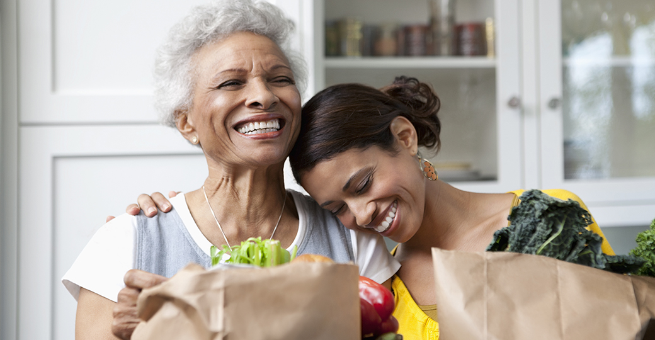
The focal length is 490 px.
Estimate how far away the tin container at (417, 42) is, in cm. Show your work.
Endpoints: (416, 24), (416, 56)
Physical span ≈ 12.8 cm
Span in the image = 56 - 24 = 32 px
Depth = focal length × physical span / span in the image = 490 × 12.8 / 32 = 196.0 cm
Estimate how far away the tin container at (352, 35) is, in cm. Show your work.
Endpoints: (350, 18), (350, 56)
Physical span ≈ 15.0 cm
Span in the image = 56 - 18 = 38 px
Depth = focal length × physical span / span in the image = 490 × 15.0 / 38 = 193.4 cm
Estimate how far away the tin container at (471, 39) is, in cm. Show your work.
Endpoints: (471, 22), (471, 56)
Physical span ≈ 13.7 cm
Span in the image = 56 - 22 = 34 px
Depth = focal length × physical span / span in the image = 490 × 13.7 / 34 = 197.4 cm
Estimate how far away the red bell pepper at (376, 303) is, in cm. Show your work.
Endpoints: (372, 279), (375, 337)
Physical span ≈ 7.3 cm
Span in the image = √((375 - 372)² + (337 - 279)²) = 58 px
Depth = focal length × physical span / span in the image = 490 × 7.3 / 58 = 61.7 cm
